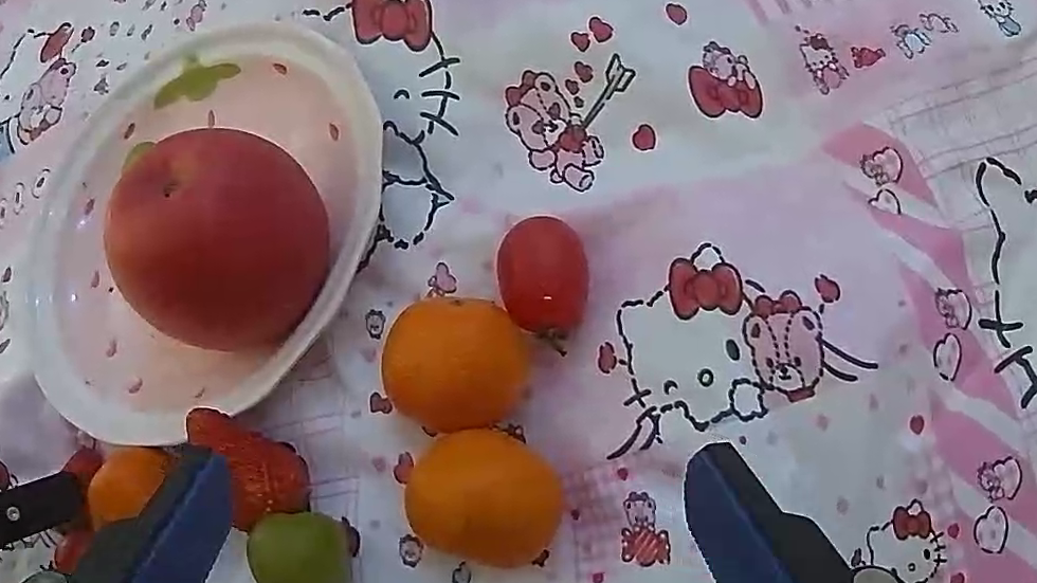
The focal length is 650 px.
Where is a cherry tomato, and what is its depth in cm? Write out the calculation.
Position in the image: (540, 265)
Edges: (537, 217), (547, 336)
Size in the image = sqrt((547 - 537)**2 + (336 - 217)**2) = 119 px
Actual size ~ 3.7 cm
Depth = focal length * actual size / size in the image = 650 * 3.7 / 119 = 20.2 cm
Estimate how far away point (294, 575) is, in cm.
17.5
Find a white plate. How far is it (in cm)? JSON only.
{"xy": [128, 384], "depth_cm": 25.4}
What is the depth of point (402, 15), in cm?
26.5
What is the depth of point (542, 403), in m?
0.198
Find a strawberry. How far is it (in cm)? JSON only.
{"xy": [270, 474], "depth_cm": 19.7}
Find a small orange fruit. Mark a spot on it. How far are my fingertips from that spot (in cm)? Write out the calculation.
Where the fingertips would meet: pixel (463, 457), depth ~ 12.9 cm
Small orange fruit: pixel (452, 365), depth ~ 18.4 cm
Forward = object depth - fingertip depth = 18.4 - 12.9 = 5.5 cm
Right of the fingertips ~ -0.3 cm
Down from the fingertips ~ -1.2 cm
Distance = sqrt(forward**2 + right**2 + down**2) = sqrt(5.5**2 + (-0.3)**2 + (-1.2)**2) = 5.6 cm
